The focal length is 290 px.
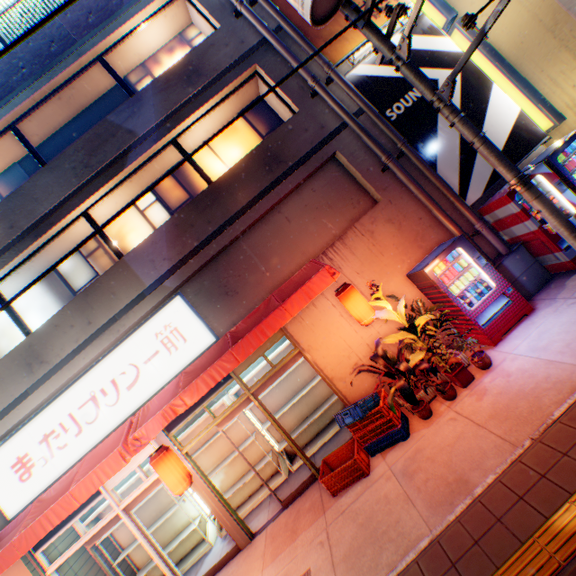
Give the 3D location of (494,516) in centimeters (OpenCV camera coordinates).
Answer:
(229, 253, 320)

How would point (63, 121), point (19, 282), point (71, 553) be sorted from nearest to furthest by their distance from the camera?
point (71, 553)
point (19, 282)
point (63, 121)

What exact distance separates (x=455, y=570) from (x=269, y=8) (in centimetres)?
1072

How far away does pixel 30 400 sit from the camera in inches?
255

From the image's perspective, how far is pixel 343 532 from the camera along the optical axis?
4609 mm

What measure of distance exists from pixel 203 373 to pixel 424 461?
4.09 meters

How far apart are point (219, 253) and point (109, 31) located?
6333 millimetres

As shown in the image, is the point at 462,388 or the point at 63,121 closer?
the point at 462,388

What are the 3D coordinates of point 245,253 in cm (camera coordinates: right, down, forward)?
(-105, -85, 705)

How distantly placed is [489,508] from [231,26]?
10651 mm

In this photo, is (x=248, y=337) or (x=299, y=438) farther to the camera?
(x=299, y=438)

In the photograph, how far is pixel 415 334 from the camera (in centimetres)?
552

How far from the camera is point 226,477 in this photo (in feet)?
26.6

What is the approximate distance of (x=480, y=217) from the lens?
6824mm

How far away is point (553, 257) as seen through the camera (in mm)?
6055

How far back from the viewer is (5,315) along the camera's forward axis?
303 inches

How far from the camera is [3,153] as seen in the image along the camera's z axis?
301 inches

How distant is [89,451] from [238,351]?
177 inches

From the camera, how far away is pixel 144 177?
7590 millimetres

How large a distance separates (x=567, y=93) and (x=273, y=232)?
959cm

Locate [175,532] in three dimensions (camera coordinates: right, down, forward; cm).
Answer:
(-313, 677, 798)

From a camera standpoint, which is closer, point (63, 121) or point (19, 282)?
point (19, 282)

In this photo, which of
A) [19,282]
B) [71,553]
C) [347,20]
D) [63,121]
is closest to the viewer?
[347,20]
